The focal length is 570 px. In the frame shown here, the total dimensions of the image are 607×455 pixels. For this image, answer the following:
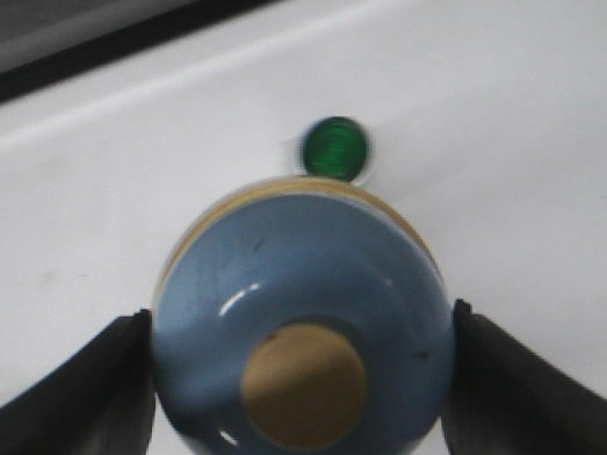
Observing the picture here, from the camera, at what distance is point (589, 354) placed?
0.841 ft

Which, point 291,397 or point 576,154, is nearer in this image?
point 291,397

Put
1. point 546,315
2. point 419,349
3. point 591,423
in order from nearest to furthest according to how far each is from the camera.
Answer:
point 591,423
point 419,349
point 546,315

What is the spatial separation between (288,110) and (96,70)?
0.094 metres

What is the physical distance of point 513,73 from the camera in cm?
27.6

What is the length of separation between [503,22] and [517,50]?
1.6 cm

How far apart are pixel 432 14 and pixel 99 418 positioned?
0.252 metres

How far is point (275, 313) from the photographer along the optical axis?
0.297 ft

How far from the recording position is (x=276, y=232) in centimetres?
9.5

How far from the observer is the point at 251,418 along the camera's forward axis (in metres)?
0.091

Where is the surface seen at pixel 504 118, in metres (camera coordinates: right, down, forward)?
(0.095, -0.052, 0.272)

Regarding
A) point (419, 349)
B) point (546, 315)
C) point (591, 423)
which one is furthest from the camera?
point (546, 315)

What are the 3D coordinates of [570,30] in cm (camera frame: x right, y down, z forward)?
(12.9, -9.5, 27.9)

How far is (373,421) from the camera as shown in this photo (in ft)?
0.306

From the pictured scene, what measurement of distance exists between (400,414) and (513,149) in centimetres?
20.6

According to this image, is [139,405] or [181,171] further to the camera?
[181,171]

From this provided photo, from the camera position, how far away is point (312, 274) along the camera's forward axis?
91 mm

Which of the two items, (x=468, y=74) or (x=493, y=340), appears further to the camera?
(x=468, y=74)

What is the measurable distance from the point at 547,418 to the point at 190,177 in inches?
8.42

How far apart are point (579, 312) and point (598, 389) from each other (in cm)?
3.4

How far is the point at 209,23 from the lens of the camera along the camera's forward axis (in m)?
0.276

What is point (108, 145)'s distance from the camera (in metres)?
0.269

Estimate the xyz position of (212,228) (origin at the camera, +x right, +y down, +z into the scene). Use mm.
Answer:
(-16, 0, 100)
